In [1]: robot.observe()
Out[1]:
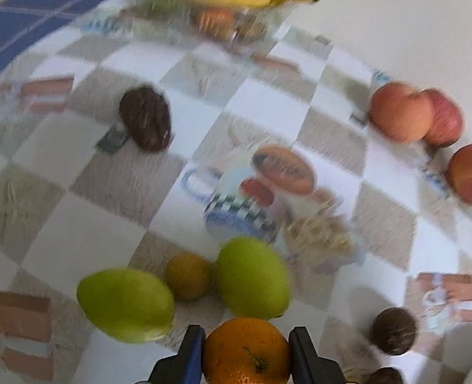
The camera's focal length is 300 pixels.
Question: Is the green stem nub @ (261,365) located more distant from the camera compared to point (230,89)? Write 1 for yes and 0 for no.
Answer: 0

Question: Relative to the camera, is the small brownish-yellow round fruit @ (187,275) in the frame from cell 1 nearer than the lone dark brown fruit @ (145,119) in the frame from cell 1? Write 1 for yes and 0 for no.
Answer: 1

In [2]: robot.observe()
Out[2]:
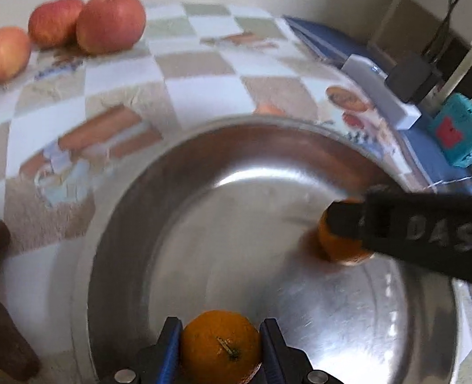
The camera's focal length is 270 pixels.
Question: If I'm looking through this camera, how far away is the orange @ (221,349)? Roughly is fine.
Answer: Roughly 94 mm

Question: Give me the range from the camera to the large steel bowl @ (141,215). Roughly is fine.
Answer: Roughly 134 mm

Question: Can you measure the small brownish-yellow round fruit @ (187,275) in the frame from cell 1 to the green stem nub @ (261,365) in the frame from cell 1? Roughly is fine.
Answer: Roughly 73 mm

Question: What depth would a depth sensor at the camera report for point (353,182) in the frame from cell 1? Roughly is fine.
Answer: Roughly 246 mm

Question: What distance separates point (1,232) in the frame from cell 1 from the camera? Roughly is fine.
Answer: Roughly 157 mm

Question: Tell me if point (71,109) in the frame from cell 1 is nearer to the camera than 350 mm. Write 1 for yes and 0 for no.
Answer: 1

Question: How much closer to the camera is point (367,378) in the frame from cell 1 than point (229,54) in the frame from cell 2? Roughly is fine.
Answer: 104 mm

